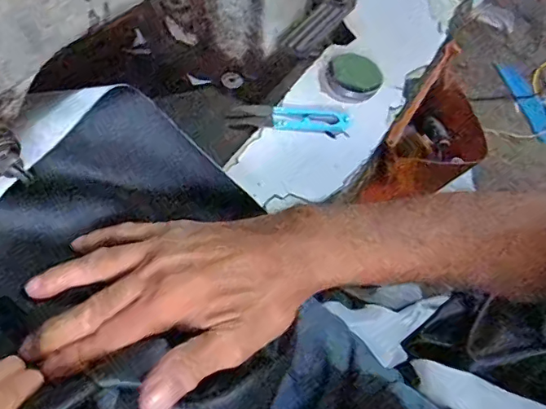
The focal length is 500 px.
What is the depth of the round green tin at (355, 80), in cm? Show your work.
Opposite edges: (319, 77), (383, 77)
Actual size ≈ 6.2 cm
Size in the image = 383 − 319 = 64 px
Depth = focal length × actual size ÷ size in the image = 500 × 6.2 ÷ 64 = 48.4 cm
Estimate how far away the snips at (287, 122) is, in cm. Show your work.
Opposite edges: (226, 115), (349, 126)
Actual size ≈ 11.3 cm
Size in the image = √((349 − 226)² + (126 − 115)²) = 123 px
Depth = focal length × actual size ÷ size in the image = 500 × 11.3 ÷ 123 = 45.9 cm
